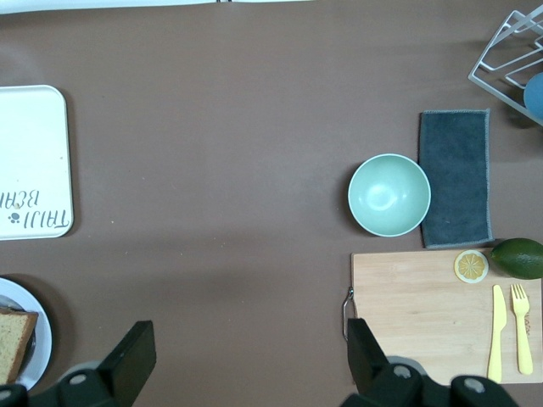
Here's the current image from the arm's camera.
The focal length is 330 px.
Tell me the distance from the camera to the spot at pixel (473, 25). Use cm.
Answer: 57.2 cm
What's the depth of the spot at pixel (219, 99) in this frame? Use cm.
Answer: 57.5 cm
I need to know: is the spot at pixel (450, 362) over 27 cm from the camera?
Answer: Yes
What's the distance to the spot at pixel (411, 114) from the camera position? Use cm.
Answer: 57.5 cm
